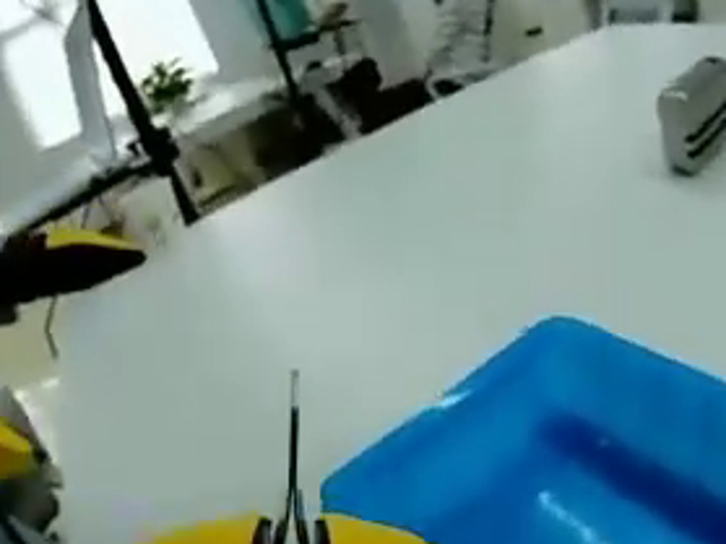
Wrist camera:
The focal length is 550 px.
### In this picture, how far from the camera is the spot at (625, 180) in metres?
0.42 m

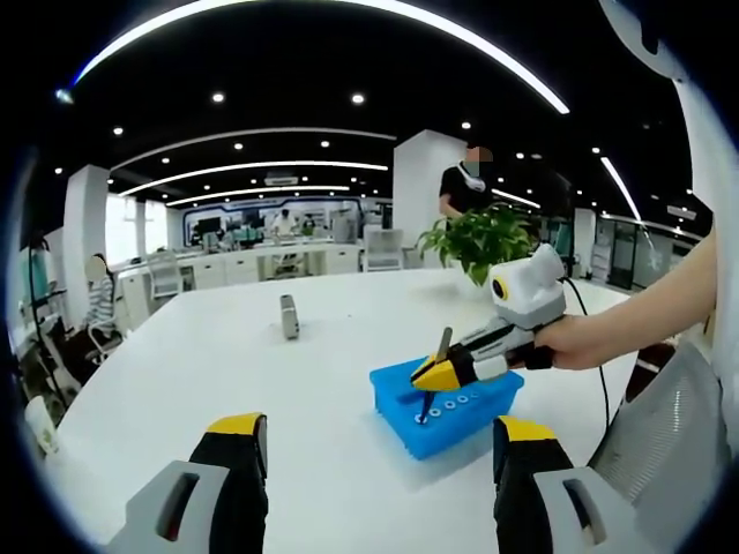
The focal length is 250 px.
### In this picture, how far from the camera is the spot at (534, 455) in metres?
0.07 m

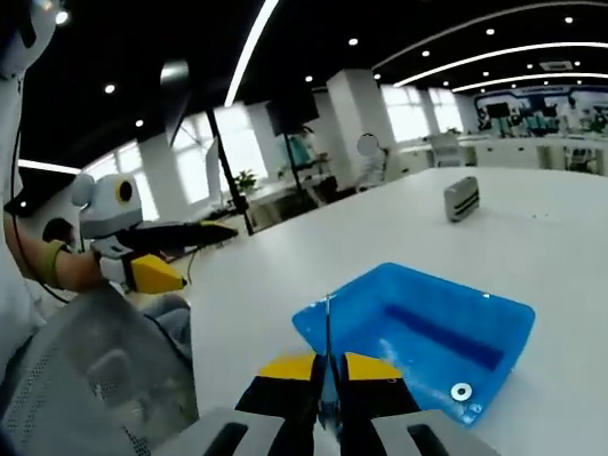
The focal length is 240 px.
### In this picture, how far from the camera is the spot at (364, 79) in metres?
3.63 m

